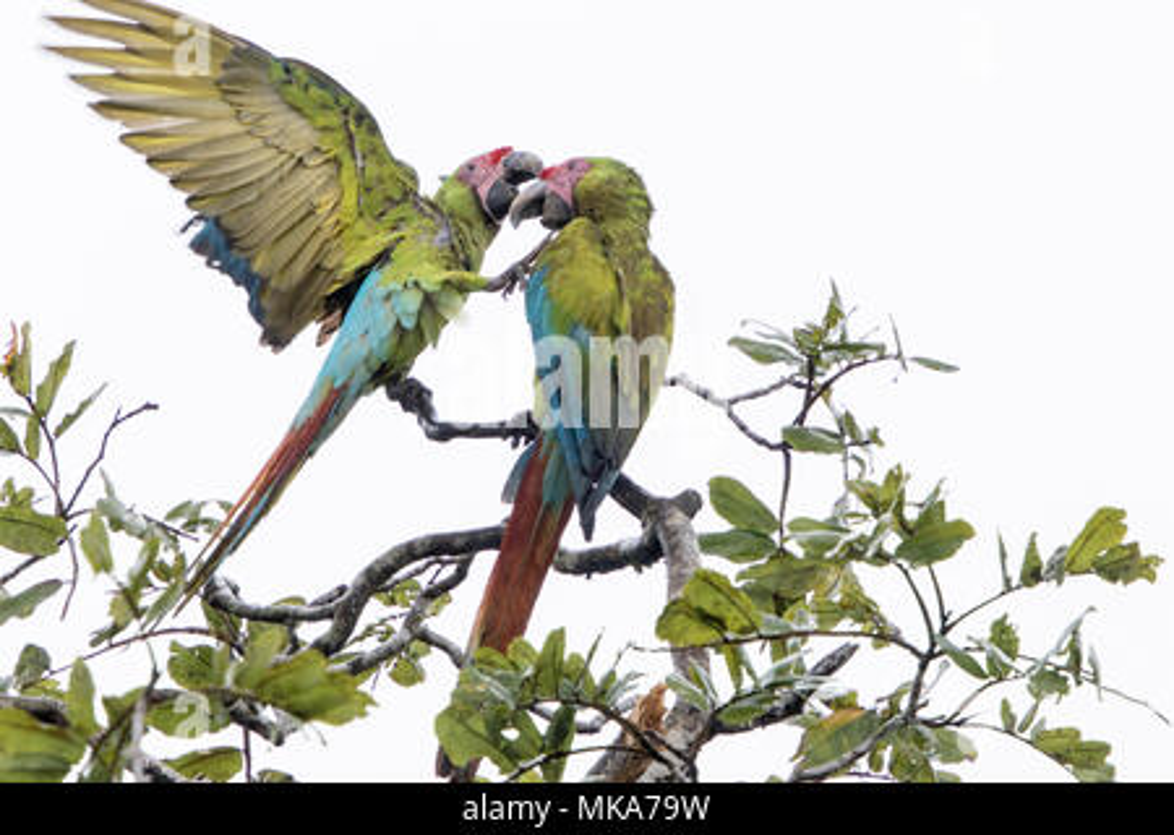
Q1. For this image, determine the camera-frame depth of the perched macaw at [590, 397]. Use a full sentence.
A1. The perched macaw at [590, 397] has a depth from the camera of 2.65 meters.

